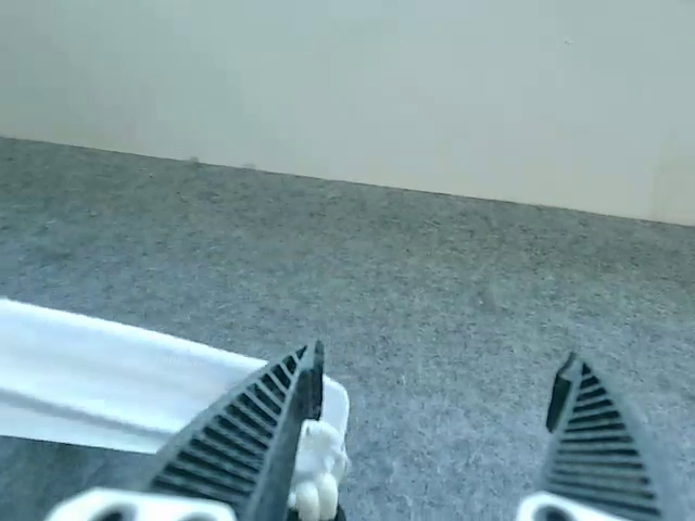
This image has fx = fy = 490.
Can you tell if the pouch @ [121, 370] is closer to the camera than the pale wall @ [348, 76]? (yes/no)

Yes.

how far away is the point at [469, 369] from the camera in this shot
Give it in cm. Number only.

32.6

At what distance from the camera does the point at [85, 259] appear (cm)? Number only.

39.5

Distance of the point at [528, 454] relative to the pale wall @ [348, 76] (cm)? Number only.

35.1

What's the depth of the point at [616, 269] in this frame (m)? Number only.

0.419

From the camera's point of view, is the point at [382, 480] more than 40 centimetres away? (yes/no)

No.

